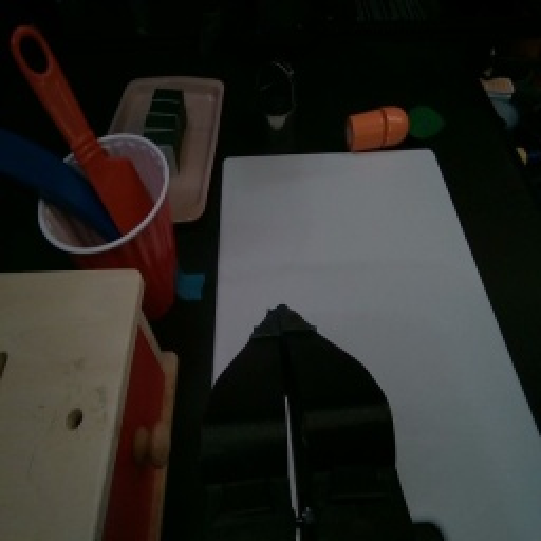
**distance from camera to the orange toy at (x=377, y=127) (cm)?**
38.9 cm.

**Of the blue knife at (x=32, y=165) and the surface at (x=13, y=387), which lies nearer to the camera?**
The surface at (x=13, y=387).

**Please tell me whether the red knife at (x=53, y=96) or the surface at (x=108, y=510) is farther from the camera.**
The red knife at (x=53, y=96).

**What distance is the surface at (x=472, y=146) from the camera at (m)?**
0.401 m.

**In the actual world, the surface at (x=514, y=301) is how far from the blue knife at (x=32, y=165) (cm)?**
39.9 cm.

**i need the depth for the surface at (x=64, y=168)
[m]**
0.234 m.

